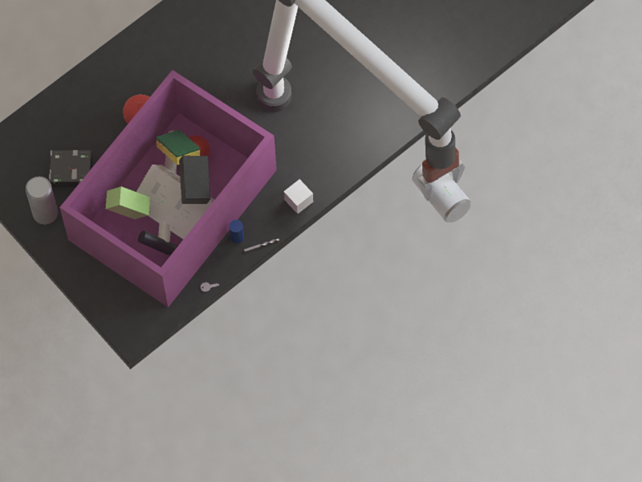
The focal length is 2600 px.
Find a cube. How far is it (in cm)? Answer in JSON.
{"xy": [298, 196], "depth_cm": 539.8}
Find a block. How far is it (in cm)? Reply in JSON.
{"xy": [127, 202], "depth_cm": 529.9}
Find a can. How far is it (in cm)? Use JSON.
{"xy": [42, 200], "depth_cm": 531.1}
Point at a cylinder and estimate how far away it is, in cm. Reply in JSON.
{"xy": [236, 231], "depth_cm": 535.0}
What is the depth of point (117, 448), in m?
6.16
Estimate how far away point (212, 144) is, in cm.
549.1
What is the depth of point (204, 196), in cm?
529.8
